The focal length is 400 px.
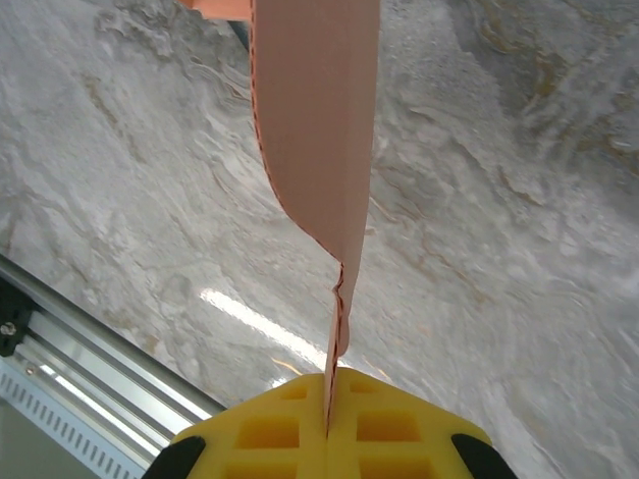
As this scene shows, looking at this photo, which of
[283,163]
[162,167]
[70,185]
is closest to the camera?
[283,163]

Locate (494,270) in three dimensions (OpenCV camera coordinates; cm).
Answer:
(12.9, 2.3, 29.1)

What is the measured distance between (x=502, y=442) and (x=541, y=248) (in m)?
0.146

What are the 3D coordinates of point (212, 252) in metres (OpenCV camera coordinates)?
(-0.097, 0.012, 0.363)

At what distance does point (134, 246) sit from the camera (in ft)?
1.280

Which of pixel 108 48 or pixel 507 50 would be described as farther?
pixel 108 48

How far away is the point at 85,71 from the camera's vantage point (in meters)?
0.408

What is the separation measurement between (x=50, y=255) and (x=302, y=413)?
45.3 centimetres

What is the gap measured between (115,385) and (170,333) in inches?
3.51

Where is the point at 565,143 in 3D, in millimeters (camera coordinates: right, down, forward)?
(173, -68, 276)

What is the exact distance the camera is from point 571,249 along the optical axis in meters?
0.276

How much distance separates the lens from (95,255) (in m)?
0.405

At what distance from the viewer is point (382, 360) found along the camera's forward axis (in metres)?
0.316

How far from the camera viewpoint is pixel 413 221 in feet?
1.013

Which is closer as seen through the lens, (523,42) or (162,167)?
(523,42)

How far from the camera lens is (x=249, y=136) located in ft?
1.153

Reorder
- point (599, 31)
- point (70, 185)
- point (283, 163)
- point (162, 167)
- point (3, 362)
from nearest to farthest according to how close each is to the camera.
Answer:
1. point (283, 163)
2. point (599, 31)
3. point (162, 167)
4. point (70, 185)
5. point (3, 362)

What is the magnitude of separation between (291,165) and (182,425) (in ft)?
1.257

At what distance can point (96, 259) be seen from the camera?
404 mm

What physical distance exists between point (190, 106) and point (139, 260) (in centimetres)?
15.6

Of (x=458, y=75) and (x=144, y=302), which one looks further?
(x=144, y=302)

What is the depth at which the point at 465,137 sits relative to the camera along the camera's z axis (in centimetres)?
29.7

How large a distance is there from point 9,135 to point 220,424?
1.698 feet
